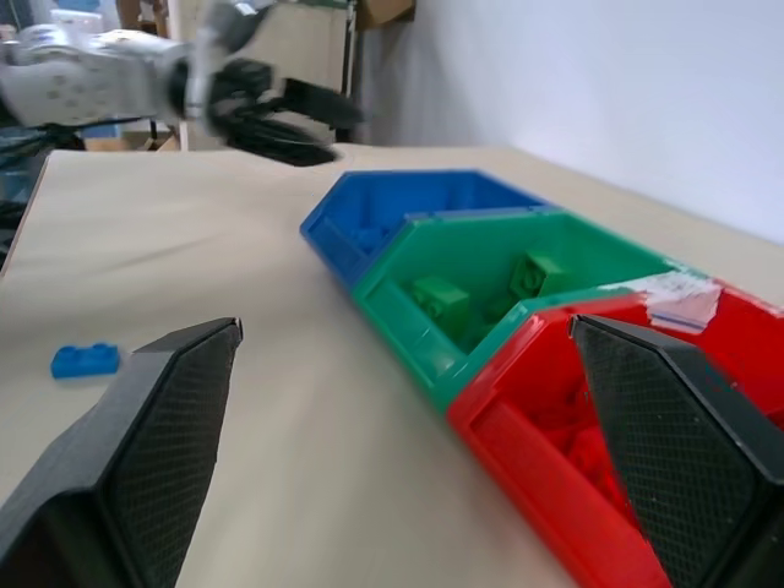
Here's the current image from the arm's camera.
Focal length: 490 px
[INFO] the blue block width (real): 1.7 cm
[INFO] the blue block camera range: 27.0 cm
